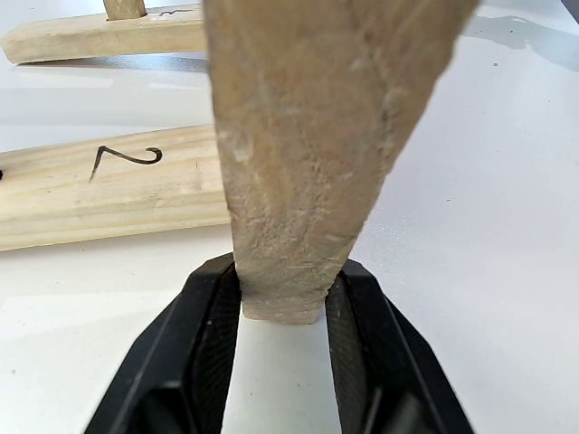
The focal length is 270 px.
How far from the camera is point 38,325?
11.0 centimetres

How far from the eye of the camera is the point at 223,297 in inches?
2.69

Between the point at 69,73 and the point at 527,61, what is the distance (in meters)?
0.363

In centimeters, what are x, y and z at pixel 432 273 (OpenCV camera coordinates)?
(6.1, 1.6, 11.7)

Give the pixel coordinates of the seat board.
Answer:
[307,136]

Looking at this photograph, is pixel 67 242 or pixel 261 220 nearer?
pixel 261 220

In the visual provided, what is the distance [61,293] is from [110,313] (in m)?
0.025

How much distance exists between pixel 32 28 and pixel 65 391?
271 mm

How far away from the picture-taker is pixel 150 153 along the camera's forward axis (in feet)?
0.388

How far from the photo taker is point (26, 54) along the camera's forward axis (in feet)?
0.690

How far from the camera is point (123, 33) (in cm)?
19.1

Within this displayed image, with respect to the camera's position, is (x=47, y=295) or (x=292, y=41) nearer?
(x=292, y=41)

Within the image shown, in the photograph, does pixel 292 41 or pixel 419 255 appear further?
pixel 419 255

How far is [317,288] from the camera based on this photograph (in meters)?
0.078

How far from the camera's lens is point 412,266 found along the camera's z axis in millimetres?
119

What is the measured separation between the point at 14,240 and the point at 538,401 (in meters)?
0.215

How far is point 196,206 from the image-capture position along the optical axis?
109mm

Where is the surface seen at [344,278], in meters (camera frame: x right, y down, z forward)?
(0.014, 0.011, 0.072)
